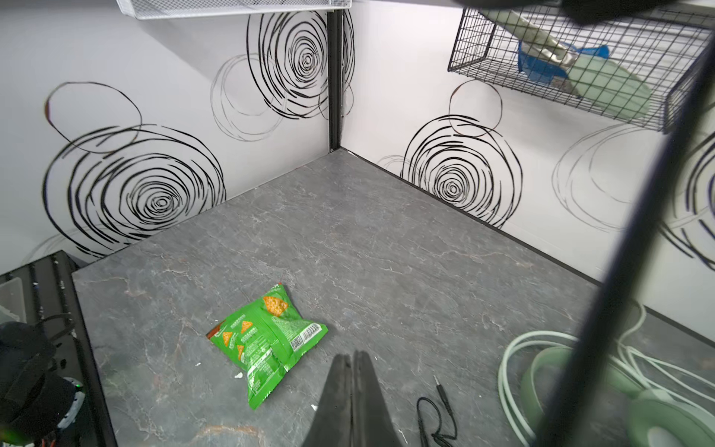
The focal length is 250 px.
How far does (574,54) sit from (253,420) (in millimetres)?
575

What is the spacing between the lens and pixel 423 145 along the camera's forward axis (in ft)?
2.266

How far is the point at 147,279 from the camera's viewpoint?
45.6cm

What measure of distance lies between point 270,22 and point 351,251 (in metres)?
0.529

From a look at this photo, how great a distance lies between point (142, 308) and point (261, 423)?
10.92 inches

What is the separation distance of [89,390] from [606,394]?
71.5cm

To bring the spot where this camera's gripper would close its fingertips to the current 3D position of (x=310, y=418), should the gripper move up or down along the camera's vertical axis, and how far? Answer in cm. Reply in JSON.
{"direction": "down", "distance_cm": 18.7}

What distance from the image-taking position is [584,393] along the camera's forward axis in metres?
0.358

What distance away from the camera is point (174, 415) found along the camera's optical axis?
0.318m

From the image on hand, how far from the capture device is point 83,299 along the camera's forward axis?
1.385 ft

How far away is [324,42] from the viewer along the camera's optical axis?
2.309 feet

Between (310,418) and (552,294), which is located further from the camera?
(552,294)

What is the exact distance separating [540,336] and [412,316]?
0.212 meters

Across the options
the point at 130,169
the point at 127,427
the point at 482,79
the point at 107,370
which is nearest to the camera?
the point at 127,427

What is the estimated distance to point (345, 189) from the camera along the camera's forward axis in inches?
26.84

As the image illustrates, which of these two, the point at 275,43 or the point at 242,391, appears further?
the point at 275,43

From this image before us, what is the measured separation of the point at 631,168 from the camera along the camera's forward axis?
0.430m

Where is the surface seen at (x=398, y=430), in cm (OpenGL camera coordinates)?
(6.3, -24.9, -31.9)

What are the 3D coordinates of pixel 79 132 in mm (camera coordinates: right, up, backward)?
(-474, 148, -437)

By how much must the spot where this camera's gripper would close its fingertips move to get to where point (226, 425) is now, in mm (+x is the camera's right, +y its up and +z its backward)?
(-153, -189, -219)

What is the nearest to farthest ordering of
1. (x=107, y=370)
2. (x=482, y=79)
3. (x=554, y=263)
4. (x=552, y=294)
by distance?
1. (x=107, y=370)
2. (x=482, y=79)
3. (x=552, y=294)
4. (x=554, y=263)

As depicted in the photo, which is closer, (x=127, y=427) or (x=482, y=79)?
(x=127, y=427)

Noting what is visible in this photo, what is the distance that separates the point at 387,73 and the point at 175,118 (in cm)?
52.5

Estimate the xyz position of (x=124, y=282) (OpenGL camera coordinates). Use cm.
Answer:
(-40.6, -10.1, -45.0)

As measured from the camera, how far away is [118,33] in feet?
1.374

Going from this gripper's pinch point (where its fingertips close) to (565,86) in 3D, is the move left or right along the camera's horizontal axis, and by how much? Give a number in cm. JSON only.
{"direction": "right", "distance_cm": 27.0}

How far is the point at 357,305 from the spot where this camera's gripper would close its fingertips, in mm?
356
